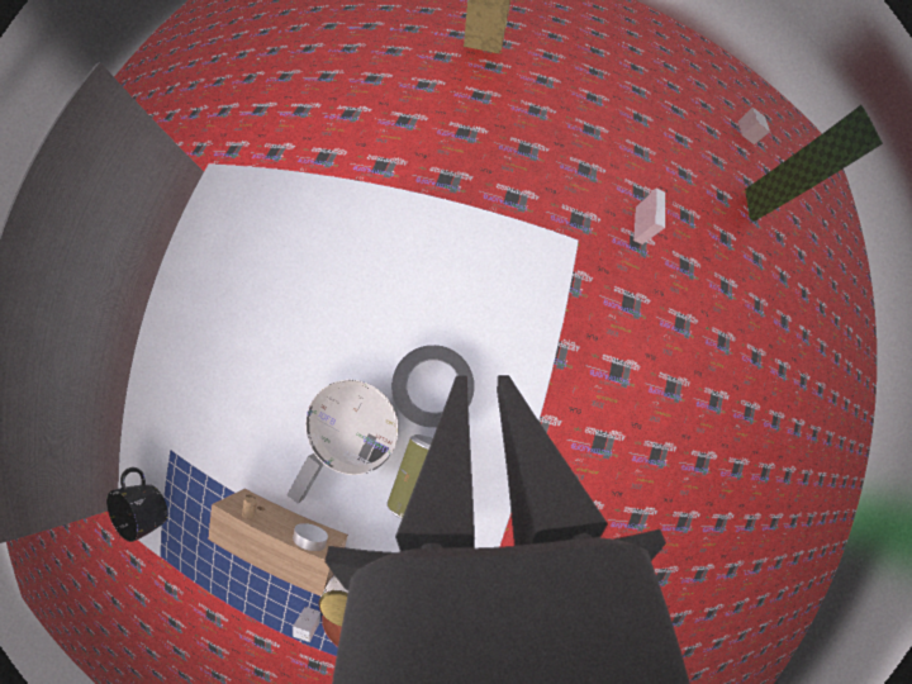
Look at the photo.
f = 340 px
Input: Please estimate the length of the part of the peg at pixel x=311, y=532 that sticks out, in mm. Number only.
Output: 16
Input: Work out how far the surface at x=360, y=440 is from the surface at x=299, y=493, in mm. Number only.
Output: 127
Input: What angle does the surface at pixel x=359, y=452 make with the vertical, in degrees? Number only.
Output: 90
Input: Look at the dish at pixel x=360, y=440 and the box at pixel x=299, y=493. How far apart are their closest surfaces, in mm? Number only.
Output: 8
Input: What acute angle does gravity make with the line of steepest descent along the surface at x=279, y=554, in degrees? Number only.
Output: 90
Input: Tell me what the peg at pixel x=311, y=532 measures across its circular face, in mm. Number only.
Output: 48
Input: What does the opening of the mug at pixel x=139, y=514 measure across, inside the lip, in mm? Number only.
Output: 97
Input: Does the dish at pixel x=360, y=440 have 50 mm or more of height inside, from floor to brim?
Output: Nope.
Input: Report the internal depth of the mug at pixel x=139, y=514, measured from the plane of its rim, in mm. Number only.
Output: 95
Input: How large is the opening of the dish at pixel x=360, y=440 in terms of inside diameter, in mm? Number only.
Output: 132
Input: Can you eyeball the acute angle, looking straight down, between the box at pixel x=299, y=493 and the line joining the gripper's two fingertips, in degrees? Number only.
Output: 58
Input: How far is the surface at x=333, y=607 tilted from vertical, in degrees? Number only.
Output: 90
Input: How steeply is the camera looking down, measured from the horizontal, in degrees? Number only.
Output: 82
